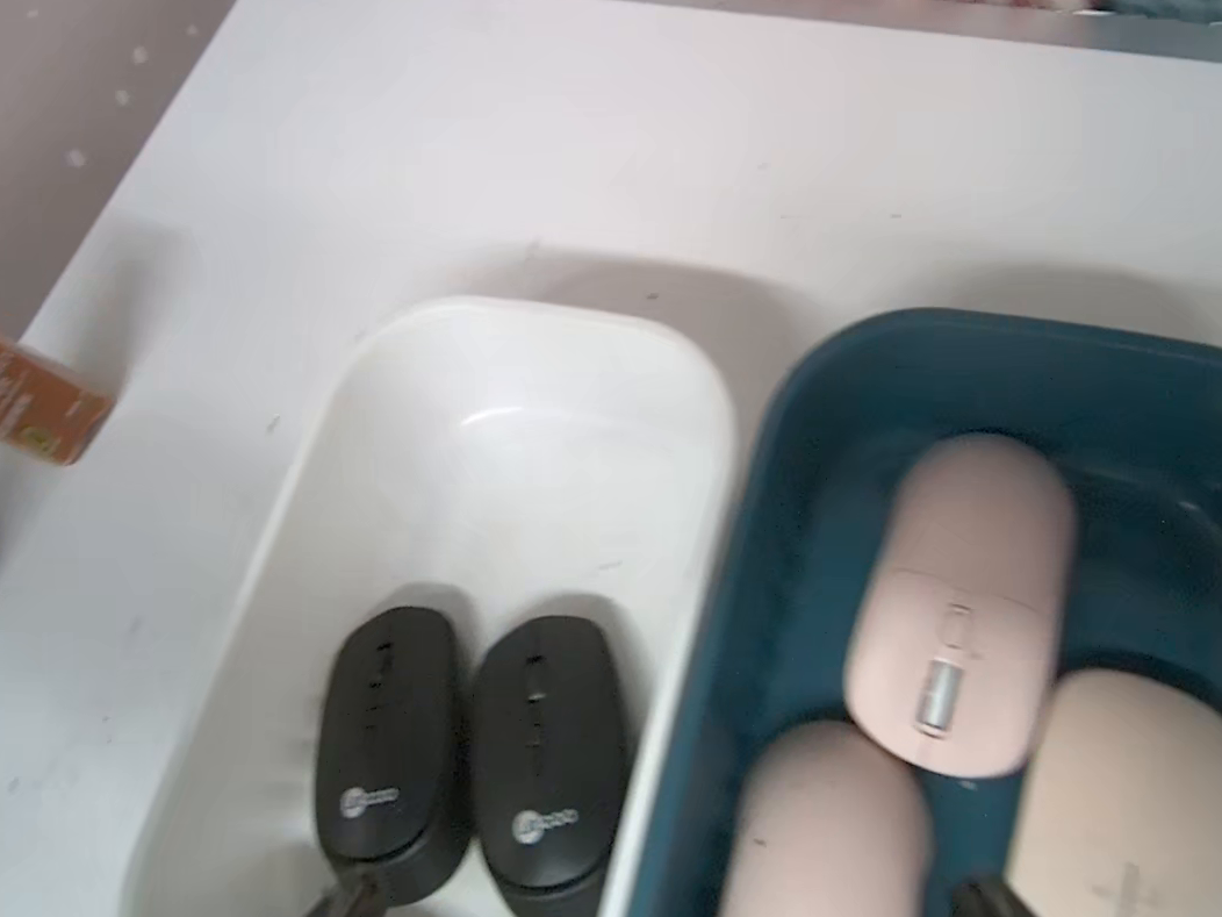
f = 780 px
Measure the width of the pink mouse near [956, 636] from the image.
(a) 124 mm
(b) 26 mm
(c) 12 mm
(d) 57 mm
d
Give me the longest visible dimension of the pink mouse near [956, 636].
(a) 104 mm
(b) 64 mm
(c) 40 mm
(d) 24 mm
a
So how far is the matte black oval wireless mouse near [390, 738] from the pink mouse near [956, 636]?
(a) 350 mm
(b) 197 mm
b
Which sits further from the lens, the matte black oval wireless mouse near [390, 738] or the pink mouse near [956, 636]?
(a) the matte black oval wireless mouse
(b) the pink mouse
a
